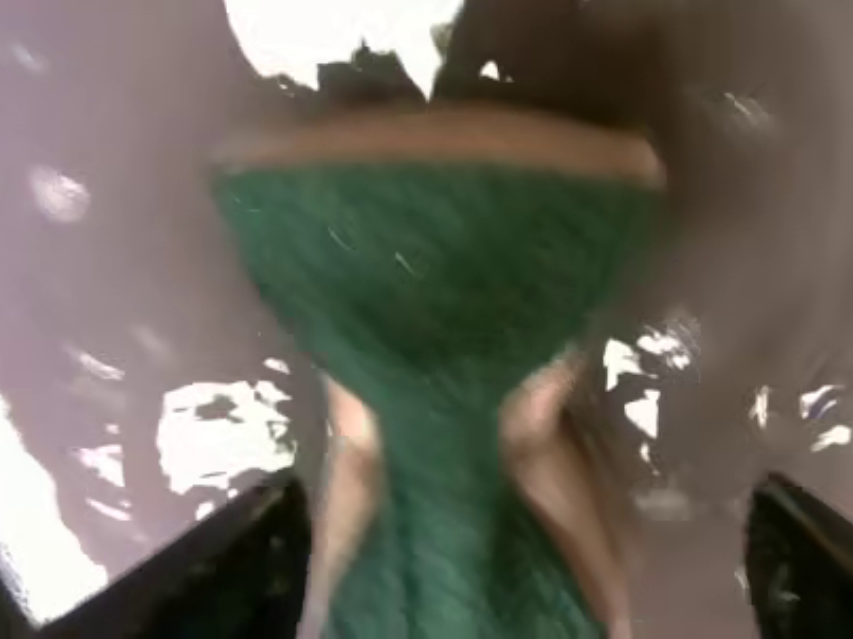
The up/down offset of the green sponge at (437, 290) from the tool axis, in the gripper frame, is 0.034 meters up.
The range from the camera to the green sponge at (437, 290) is 0.080 meters.
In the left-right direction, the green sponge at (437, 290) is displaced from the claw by 0.010 meters left.
